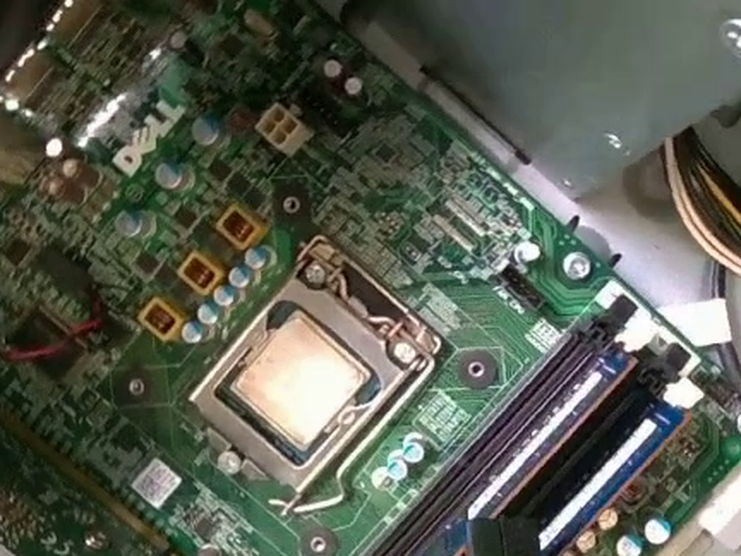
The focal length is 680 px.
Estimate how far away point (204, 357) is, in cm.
20.9
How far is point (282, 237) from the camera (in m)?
0.21
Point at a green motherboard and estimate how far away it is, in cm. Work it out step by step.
Location: (319, 287)
Endpoints: (0, 188), (383, 540)
Span in the image = √((383 − 0)² + (540 − 188)²) = 520 px
Physical span ≈ 16.1 cm
Depth = focal length × physical span ÷ span in the image = 680 × 16.1 ÷ 520 = 21.1 cm
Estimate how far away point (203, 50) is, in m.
0.20
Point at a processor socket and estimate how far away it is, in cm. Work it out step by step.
Location: (331, 359)
Endpoints: (242, 456), (384, 291)
Span in the image = √((384 − 242)² + (456 − 291)²) = 218 px
Physical span ≈ 6.7 cm
Depth = focal length × physical span ÷ span in the image = 680 × 6.7 ÷ 218 = 20.9 cm
